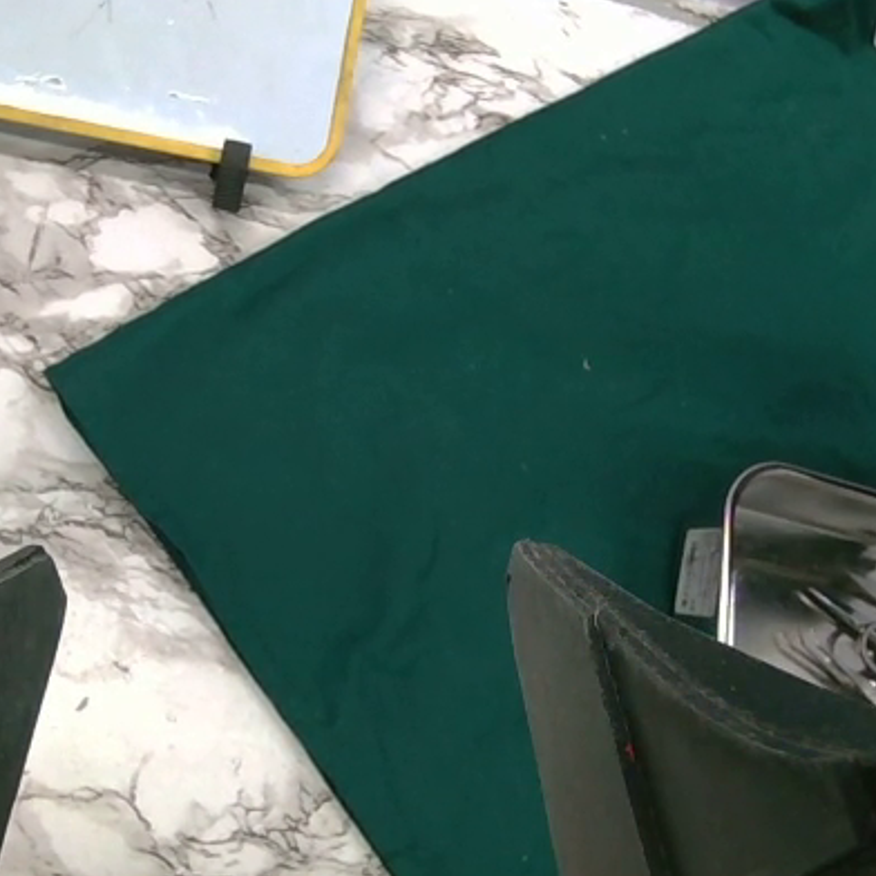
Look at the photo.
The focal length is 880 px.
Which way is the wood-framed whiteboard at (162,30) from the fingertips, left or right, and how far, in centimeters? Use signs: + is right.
-6.3
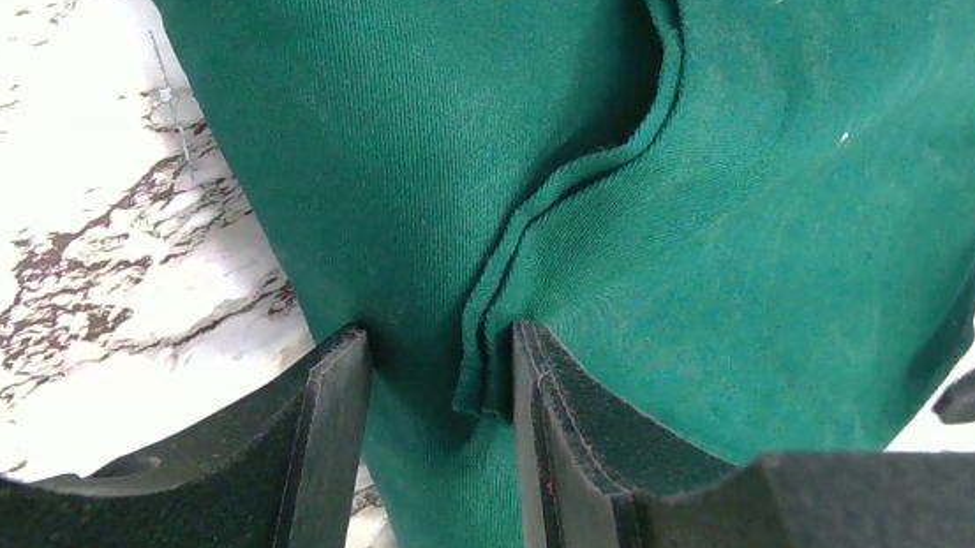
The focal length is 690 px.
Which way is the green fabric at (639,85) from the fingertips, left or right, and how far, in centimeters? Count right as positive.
+4.4
